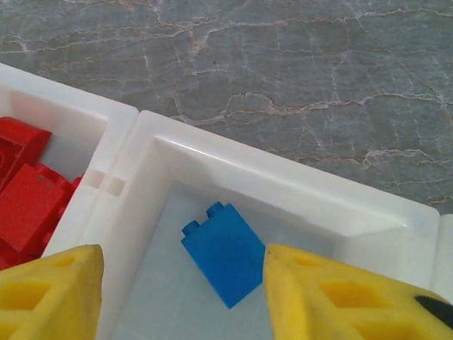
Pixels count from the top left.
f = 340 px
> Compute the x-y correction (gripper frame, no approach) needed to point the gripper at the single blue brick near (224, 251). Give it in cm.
right: 2 and down: 5
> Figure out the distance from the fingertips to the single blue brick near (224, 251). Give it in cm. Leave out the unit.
7
